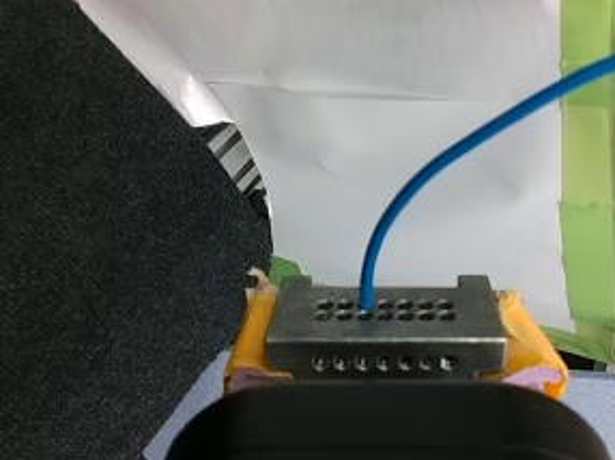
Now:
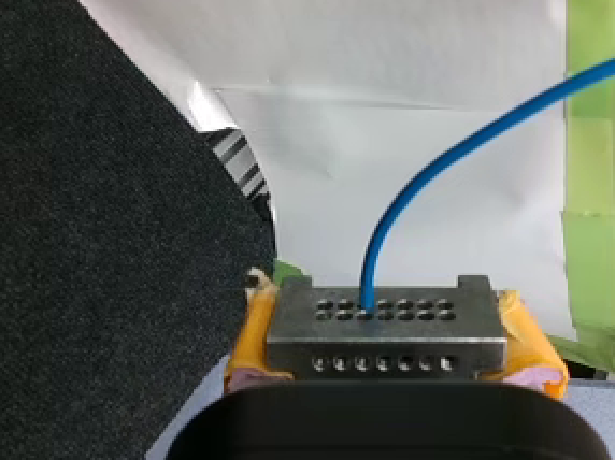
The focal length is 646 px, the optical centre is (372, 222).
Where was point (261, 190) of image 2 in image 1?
[256, 185]
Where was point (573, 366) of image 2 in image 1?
[571, 359]
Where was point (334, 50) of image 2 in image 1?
[327, 42]
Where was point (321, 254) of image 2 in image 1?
[318, 249]
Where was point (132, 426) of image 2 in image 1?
[129, 423]
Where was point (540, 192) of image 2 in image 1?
[537, 182]
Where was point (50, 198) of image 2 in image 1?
[43, 194]
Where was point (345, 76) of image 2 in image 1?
[339, 68]
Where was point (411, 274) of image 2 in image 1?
[408, 267]
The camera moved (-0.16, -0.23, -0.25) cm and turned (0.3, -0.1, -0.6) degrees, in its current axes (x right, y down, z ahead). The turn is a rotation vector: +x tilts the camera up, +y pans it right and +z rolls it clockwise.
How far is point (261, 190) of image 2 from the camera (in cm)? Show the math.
Match in image 1: (256, 185)
Lens distortion: small
Without the rotation = (256, 185) rotated by (-0.3, 0.1, 0.6) degrees = (258, 187)
Parallax in x = 258 - 261 = -3 px, too small to triangulate
Estimated depth ≈ 58.4 cm
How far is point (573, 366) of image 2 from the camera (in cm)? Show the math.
Match in image 1: (571, 359)
Lens distortion: small
Without the rotation = (571, 359) rotated by (-0.3, 0.1, 0.6) degrees = (571, 365)
Parallax in x = 571 - 573 = -2 px, too small to triangulate
Estimated depth ≈ 48.8 cm
